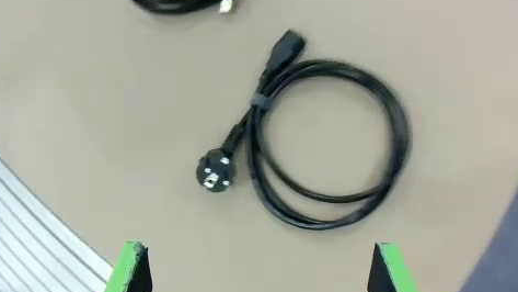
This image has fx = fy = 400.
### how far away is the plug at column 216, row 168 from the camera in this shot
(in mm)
The depth is 349 millimetres.

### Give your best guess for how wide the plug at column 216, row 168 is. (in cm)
It measures about 3.5 centimetres.

